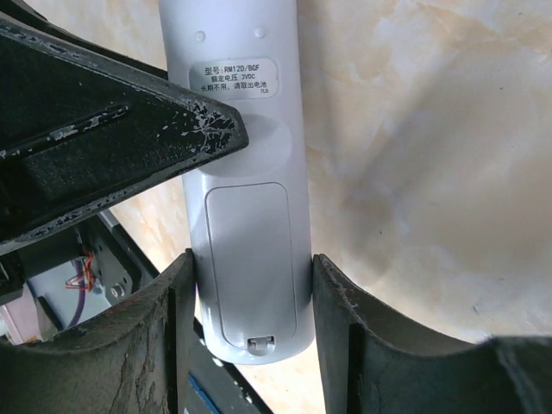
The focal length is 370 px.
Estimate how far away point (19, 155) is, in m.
0.103
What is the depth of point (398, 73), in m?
0.115
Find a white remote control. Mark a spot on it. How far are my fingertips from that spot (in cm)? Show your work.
Where the fingertips would meet: pixel (256, 261), depth ≈ 14.9 cm
White remote control: pixel (232, 51), depth ≈ 11.8 cm
Forward = object depth − fingertip depth = 11.8 − 14.9 = -3.1 cm
Right of the fingertips ≈ -0.7 cm
Down from the fingertips ≈ -7.1 cm
Distance = √(forward² + right² + down²) = √((-3.1)² + (-0.7)² + (-7.1)²) = 7.8 cm
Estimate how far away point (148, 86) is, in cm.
10.7
